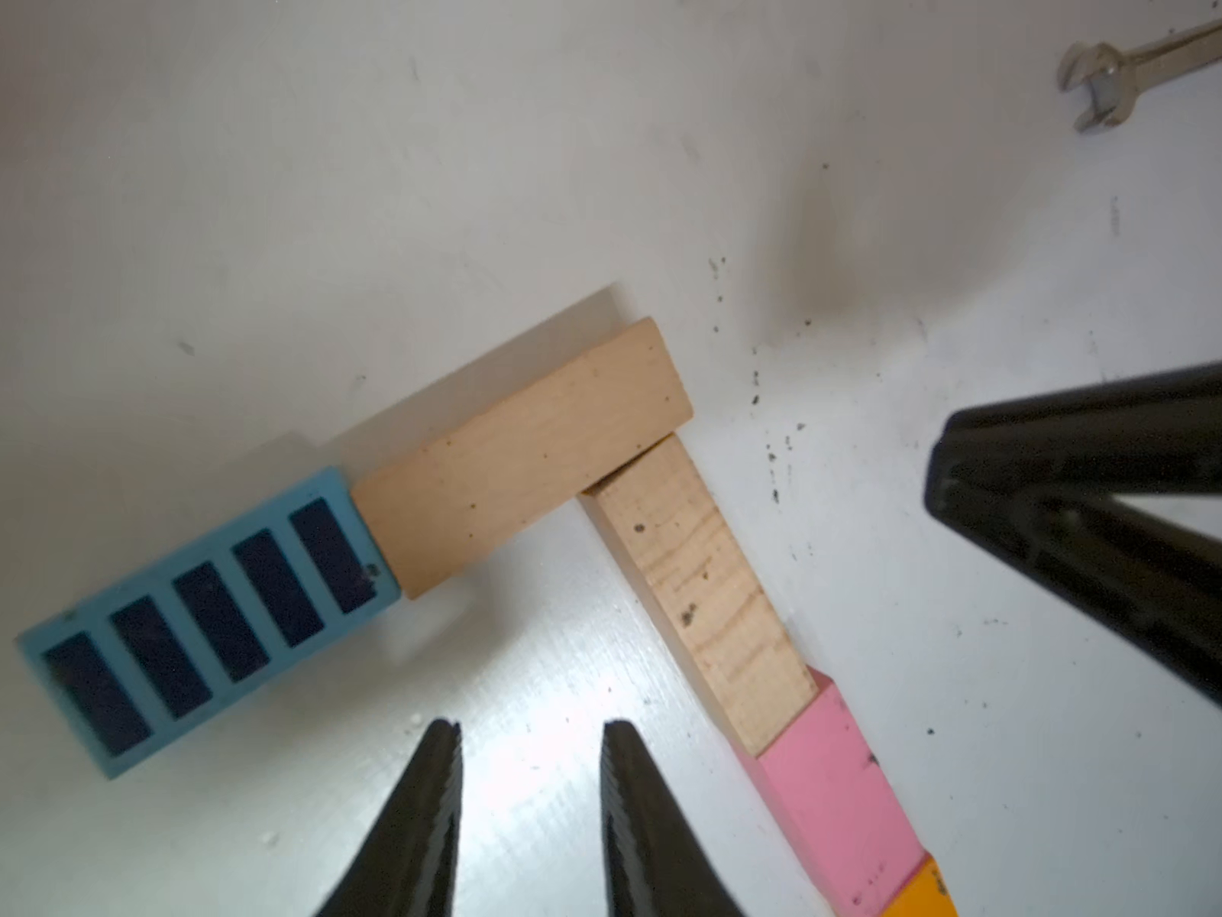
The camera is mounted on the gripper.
Q: Looking at the picture, what's the actual width of the blue-striped block at (172,644)? Use cm. Return JSON.
A: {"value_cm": 3}
Q: How wide does the plain wood block at (651,507) measure? Use cm. Return JSON.
A: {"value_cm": 3}
Q: Camera-to-orange block at (921,889) range? Use cm. Return JSON.
A: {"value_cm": 14}
Q: Need to know how long the plain wood block at (651,507) is before moving on. Use cm. Return JSON.
A: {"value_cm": 8}
Q: Tell me how far into the scene the plain wood block at (651,507) sits, measured from the camera. Use cm. Return JSON.
A: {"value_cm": 12}
